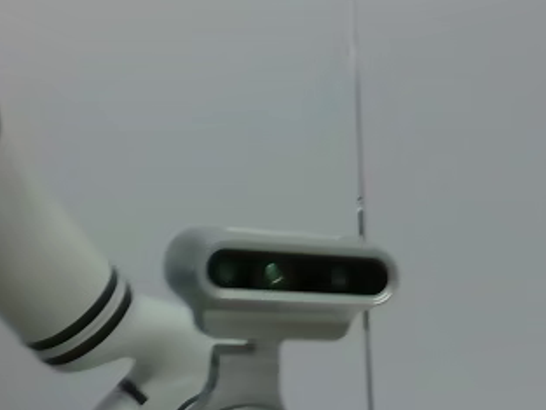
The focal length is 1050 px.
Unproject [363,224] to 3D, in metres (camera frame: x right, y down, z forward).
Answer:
(0.074, 0.016, 0.858)

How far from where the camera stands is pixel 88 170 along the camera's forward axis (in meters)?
0.85

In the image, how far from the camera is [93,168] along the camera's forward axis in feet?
2.78

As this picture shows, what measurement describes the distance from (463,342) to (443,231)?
94 mm

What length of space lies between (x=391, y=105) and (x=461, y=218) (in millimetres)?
109

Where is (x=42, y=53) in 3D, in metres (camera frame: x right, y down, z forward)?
(-0.180, -0.119, 0.848)

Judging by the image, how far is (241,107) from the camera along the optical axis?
85.7 cm

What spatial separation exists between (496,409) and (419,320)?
0.322 feet

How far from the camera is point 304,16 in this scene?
2.824 ft

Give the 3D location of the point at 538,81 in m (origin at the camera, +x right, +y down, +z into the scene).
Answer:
(0.218, -0.102, 0.868)

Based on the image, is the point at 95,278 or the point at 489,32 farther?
the point at 489,32

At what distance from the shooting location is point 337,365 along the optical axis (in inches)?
33.62

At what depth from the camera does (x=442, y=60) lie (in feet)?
2.84

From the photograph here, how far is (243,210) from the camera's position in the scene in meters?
0.85

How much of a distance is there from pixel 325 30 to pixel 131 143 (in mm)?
181

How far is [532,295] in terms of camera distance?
2.838 ft

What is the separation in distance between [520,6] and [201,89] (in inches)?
10.61

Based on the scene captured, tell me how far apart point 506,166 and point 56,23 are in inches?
14.91

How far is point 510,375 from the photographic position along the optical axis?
862mm

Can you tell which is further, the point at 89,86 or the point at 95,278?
the point at 89,86

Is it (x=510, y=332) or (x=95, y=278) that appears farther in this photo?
(x=510, y=332)
